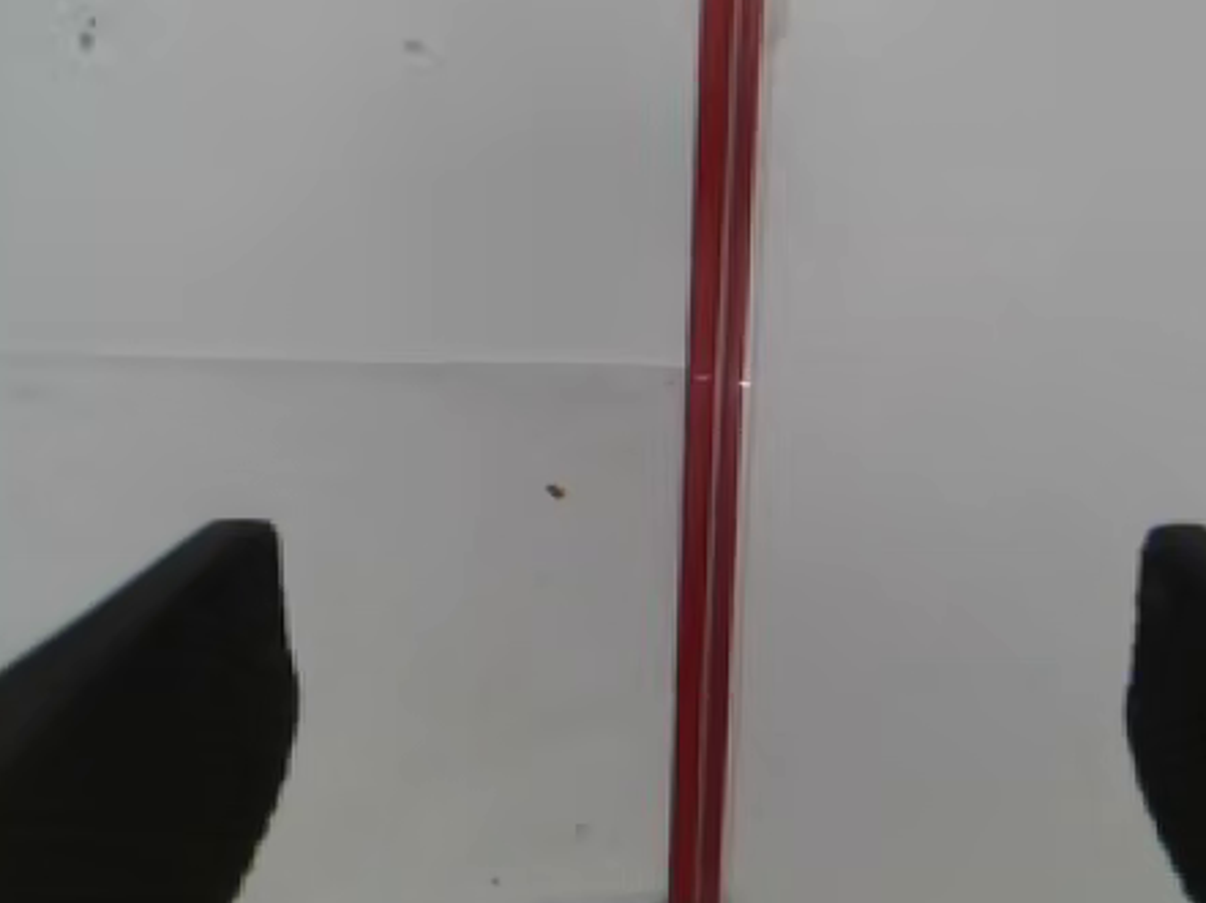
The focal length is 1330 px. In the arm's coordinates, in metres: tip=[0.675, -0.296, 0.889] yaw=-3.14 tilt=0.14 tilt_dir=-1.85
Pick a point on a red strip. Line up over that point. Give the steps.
Red strip: pixel (724, 326)
Where the gripper would land: (681, 286)
Gap right in the picture ≈ 0.008 m
Gap up in the picture ≈ -0.007 m
Picture right, in the arm's axes = (cos(yaw), sin(yaw)) = (cos(-3.14), sin(-3.14)) = (-1.000, -0.002)
Picture up, in the arm's axes = (-sin(yaw), cos(yaw)) = (0.002, -1.000)
Move = gap right × picture right + gap up × picture up = 0.008 × (-1.000, -0.002) + (-0.007) × (0.002, -1.000) = (-0.008, 0.007) m
Goal = tip + move = (0.675, -0.296) + (-0.008, 0.007) = (0.667, -0.289) m
Distance to move = √((-0.008)² + 0.007²) = 0.011 m
Lined up to begin with (within 0.02 m)? 0.011 < 0.02, so yes
